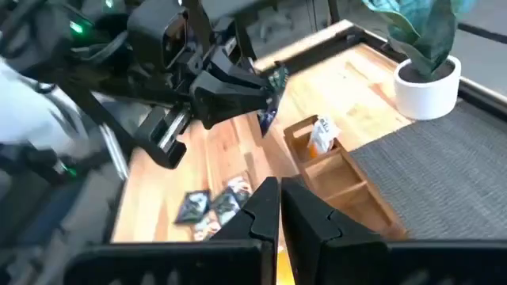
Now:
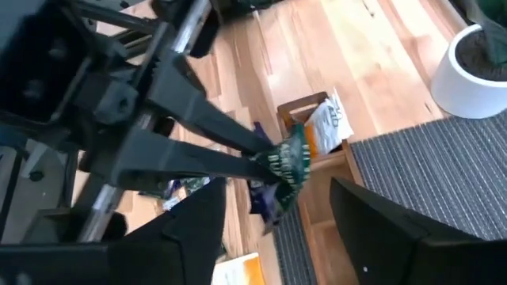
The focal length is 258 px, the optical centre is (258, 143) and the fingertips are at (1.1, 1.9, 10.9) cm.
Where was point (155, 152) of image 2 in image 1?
[212, 85]
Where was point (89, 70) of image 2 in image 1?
[184, 51]
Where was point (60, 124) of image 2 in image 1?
[170, 71]
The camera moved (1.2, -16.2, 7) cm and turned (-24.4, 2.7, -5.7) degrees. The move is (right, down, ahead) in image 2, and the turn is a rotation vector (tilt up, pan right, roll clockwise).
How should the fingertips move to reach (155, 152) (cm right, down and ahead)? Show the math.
Match in image 1: (212, 85)
Lens distortion: small
Without the rotation = (212, 85) rotated by (24.4, -2.7, 5.7) degrees = (201, -60)
Disparity in y = -60 − 152 = -212 px
Pixels from centre = -60 − 143 = -203 px
Depth = (focal length × move down − pixels from centre × move ahead) / disparity = (258 × (-16.2) − (-203) × 7) / (-212) = (-4179.6 − (-1421)) / (-212) = -2758.6 / (-212) = 13.0 cm
Right of the camera = (x − centre x) × depth / focal length = (155 − 258) × 13.0 / 258 = -5.2 cm
Down from the camera = (y − centre y) × depth / focal length = (152 − 143) × 13.0 / 258 = 0.5 cm
From the fingertips = (right, down, depth) − fingertips = (-5.2, 0.5, 13.0) − (1.1, 1.9, 10.9) = (-6.3, -1.4, 2.1) cm
Between the fingers? no
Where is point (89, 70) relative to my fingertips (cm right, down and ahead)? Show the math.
Match in image 1: (184, 51)
Lens distortion: small
Without the rotation = (184, 51) rotated by (24.4, -2.7, 5.7) degrees = (164, -121)
Disparity in y = -121 − 70 = -191 px
Pixels from centre = -121 − 143 = -264 px
Depth = (focal length × move down − pixels from centre × move ahead) / disparity = (258 × (-16.2) − (-264) × 7) / (-191) = (-4179.6 − (-1848)) / (-191) = -2331.6 / (-191) = 12.2 cm
Right of the camera = (x − centre x) × depth / focal length = (89 − 258) × 12.2 / 258 = -8.0 cm
Down from the camera = (y − centre y) × depth / focal length = (70 − 143) × 12.2 / 258 = -3.5 cm
From the fingertips = (right, down, depth) − fingertips = (-8.0, -3.5, 12.2) − (1.1, 1.9, 10.9) = (-9.1, -5.4, 1.3) cm
Between the fingers? no
